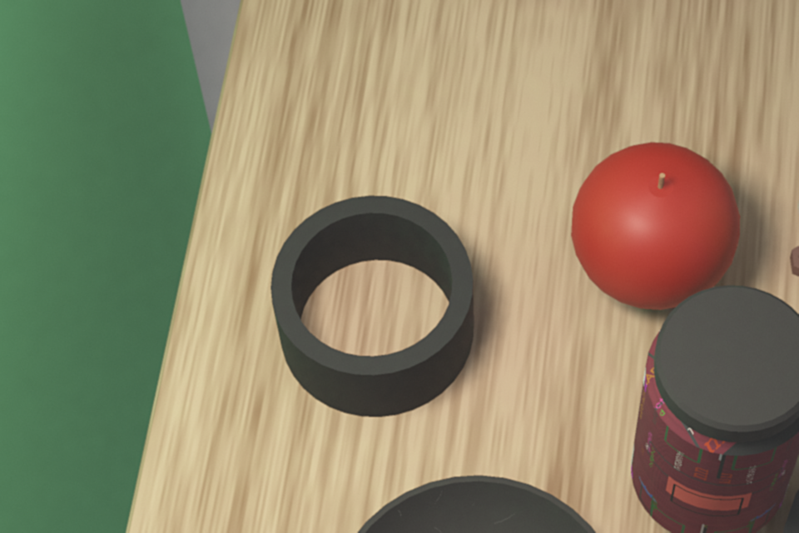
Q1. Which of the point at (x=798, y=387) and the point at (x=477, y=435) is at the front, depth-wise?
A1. the point at (x=798, y=387)

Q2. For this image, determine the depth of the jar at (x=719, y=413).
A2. around 82.2cm

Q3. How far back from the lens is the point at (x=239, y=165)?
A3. around 103.9cm

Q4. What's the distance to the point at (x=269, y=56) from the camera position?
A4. around 107.1cm

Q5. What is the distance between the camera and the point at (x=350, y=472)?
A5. around 95.6cm

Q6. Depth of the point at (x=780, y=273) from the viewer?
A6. around 99.7cm

